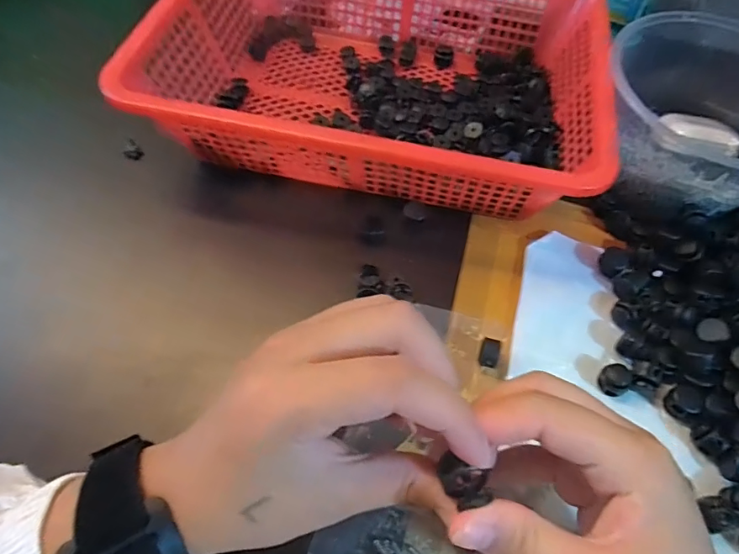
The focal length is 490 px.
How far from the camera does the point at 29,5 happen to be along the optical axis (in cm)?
48.5

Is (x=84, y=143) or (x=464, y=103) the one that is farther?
(x=84, y=143)

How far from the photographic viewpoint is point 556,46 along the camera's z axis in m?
0.387

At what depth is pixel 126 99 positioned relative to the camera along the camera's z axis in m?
0.286

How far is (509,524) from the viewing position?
0.159m

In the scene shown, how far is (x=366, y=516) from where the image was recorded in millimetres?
239

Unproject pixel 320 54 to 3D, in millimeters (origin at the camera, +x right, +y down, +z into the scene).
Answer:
(-39, -188, 416)

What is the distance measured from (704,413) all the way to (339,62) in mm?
362

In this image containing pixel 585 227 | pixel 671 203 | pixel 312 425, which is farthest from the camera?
pixel 585 227

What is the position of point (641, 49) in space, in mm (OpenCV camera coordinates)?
(203, -169, 348)

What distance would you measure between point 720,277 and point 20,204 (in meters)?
0.647

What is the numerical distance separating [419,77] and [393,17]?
0.058 m

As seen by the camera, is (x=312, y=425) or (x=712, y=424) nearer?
(x=312, y=425)

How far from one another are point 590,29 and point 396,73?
0.153m

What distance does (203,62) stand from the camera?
1.195 feet

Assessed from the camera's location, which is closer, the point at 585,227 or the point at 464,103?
the point at 585,227

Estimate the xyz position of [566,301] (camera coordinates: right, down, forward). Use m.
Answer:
(0.126, 0.016, 0.301)

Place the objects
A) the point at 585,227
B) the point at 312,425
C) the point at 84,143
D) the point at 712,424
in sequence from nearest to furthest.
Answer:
the point at 312,425 → the point at 712,424 → the point at 585,227 → the point at 84,143

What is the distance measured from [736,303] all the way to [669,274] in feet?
0.127

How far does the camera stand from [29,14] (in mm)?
487

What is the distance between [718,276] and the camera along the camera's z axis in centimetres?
27.4

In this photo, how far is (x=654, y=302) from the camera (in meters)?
0.282

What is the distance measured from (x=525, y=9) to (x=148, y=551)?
0.431 meters
